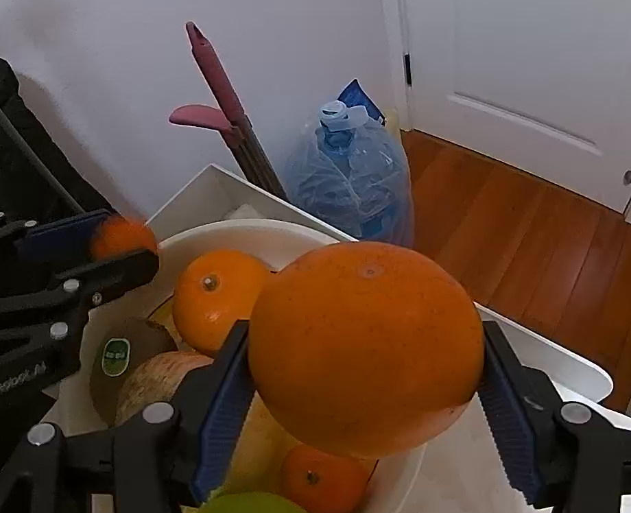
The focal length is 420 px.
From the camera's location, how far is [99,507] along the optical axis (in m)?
0.15

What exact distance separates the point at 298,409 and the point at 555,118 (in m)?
1.13

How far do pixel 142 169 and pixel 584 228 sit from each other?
1119 millimetres

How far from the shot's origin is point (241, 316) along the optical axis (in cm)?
19.7

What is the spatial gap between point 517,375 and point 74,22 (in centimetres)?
68.6

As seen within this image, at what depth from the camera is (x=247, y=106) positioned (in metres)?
0.85

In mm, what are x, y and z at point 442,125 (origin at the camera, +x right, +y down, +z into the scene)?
(400, -418, 1250)

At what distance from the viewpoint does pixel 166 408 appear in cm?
8.2

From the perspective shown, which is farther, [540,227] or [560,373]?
[540,227]

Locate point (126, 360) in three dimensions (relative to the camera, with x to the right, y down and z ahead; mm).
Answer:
(-96, 53, 194)

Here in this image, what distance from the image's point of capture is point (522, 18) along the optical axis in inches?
30.78

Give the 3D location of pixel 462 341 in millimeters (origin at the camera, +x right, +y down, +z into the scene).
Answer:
(34, 20, 92)

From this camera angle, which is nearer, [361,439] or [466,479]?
[361,439]

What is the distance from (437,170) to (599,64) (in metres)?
0.60

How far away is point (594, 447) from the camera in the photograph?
2.32 inches

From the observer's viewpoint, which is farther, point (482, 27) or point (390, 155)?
point (482, 27)

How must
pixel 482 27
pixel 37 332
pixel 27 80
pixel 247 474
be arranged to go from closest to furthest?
pixel 37 332 → pixel 247 474 → pixel 27 80 → pixel 482 27

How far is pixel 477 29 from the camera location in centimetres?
89.4

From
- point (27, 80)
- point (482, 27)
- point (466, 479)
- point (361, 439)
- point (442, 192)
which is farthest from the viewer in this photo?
point (442, 192)

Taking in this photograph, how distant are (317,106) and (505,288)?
26.17 inches

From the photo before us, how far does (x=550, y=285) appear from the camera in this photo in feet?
3.11

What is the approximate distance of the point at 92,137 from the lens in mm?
614
